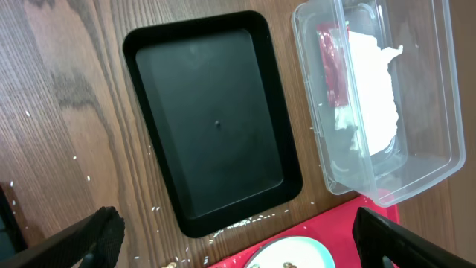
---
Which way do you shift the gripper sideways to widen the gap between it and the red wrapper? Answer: left
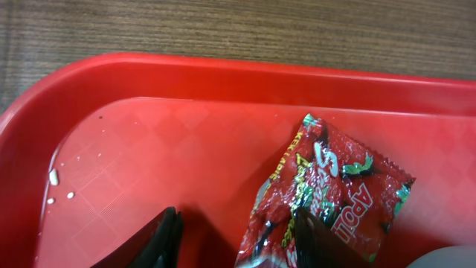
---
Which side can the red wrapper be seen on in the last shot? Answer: right
